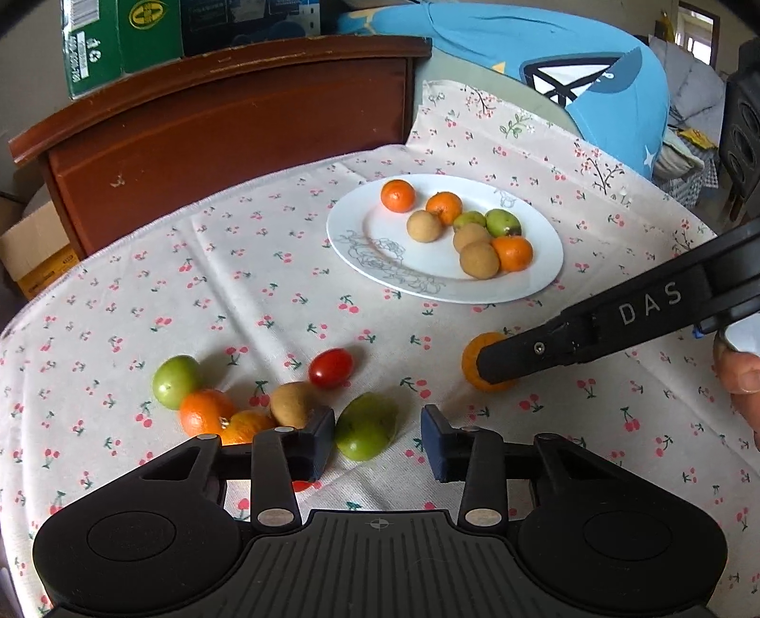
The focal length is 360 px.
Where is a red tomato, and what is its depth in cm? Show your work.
Position in the image: (331, 367)
Endpoints: (307, 377), (354, 361)
Size in pixels = sqrt((354 - 307)^2 + (377 - 361)^2) = 50 px
Physical size: about 2.7 cm
Distance from the camera = focal length * physical size / size in pixels = 360 * 2.7 / 50 = 19.4 cm
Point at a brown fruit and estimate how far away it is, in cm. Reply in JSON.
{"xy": [291, 402], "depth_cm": 16.2}
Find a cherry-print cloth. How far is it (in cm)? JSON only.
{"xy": [266, 266], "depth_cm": 26.7}
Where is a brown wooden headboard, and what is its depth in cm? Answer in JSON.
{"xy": [228, 129], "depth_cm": 29.9}
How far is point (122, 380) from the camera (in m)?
0.19
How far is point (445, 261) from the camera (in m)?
0.27
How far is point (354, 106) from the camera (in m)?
0.38
